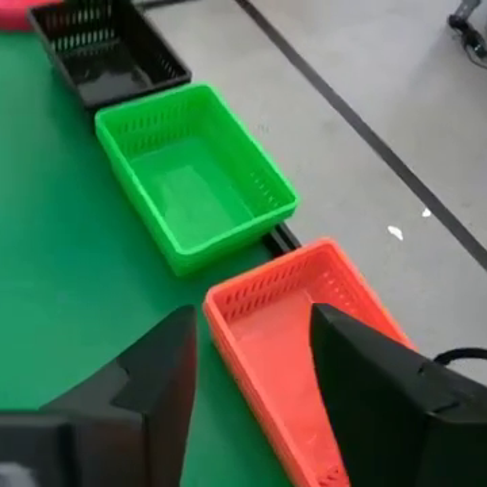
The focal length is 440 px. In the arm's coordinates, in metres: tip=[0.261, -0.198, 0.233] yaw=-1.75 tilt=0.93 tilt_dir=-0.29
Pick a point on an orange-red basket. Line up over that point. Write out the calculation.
Orange-red basket: pixel (298, 345)
Going straight down, the gripper lands at: (177, 451)
Gap right in the picture ≈ 0.091 m
Gap up in the picture ≈ 0.077 m
Picture right, in the arm's axes = (cos(yaw), sin(yaw)) = (cos(-1.75), sin(-1.75)) = (-0.178, -0.984)
Picture up, in the arm's axes = (-sin(yaw), cos(yaw)) = (0.984, -0.178)
Move = gap right × picture right + gap up × picture up = 0.091 × (-0.178, -0.984) + 0.077 × (0.984, -0.178) = (0.060, -0.103) m
Goal = tip + move = (0.261, -0.198) + (0.060, -0.103) = (0.321, -0.301) m
Distance to move = √(0.060² + (-0.103)²) = 0.119 m
Lined up already (within 0.02 m)? 0.119 ≥ 0.02, so no
